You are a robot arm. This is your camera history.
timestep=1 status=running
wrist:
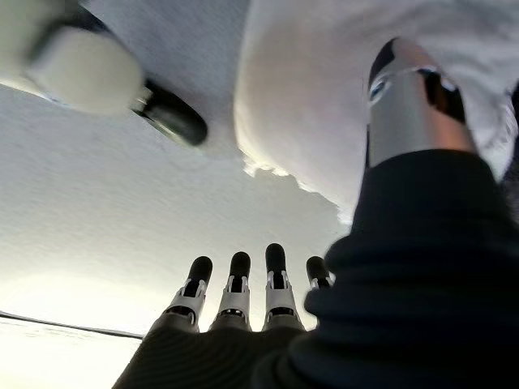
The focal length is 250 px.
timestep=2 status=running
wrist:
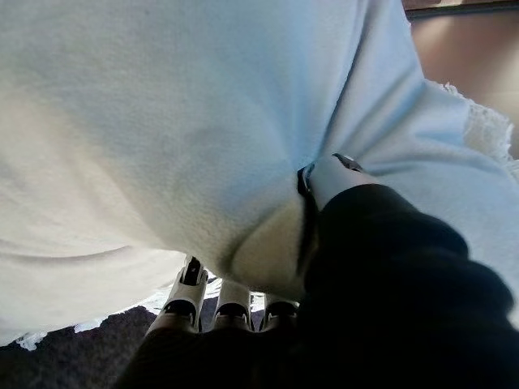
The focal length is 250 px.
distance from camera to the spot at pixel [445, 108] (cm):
13.0
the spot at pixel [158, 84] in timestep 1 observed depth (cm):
41.5
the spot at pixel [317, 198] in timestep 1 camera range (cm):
51.8
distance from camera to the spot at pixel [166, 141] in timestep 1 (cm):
44.3
